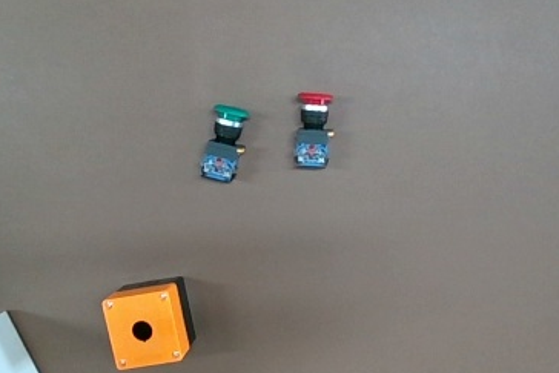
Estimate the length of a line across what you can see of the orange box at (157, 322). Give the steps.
Physical size ~ 8.4 cm
Edge pixels: (107, 332), (189, 316)
Size in the image = sqrt((189 - 107)**2 + (332 - 316)**2) = 84 px
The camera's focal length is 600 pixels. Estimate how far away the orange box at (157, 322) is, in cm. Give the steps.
Distance from the camera = focal length * physical size / size in the image = 600 * 8.4 / 84 = 60.0 cm
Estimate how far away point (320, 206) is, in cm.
66.3
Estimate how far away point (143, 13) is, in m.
0.633
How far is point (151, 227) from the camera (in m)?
0.668
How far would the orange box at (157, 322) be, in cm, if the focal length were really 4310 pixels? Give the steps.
Distance from the camera = focal length * physical size / size in the image = 4310 * 8.4 / 84 = 431.0 cm
